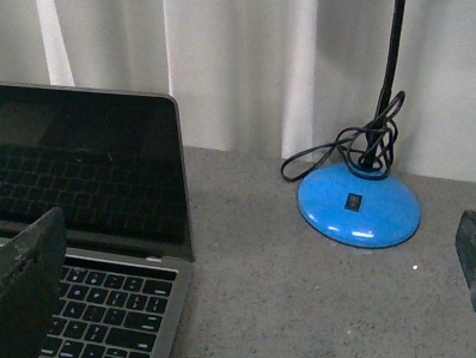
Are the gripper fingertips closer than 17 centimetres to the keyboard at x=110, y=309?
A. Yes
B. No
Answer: B
